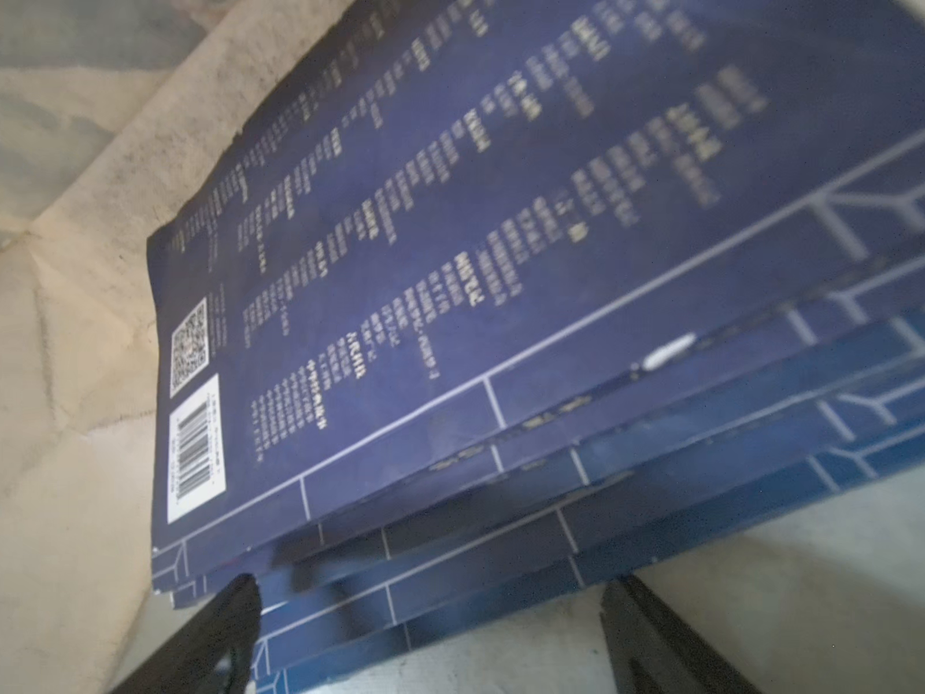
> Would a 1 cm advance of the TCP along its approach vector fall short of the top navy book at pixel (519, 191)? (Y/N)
Y.
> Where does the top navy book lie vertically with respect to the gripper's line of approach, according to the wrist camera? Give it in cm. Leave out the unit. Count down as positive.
-8.1
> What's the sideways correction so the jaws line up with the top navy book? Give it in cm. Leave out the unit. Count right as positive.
+1.7
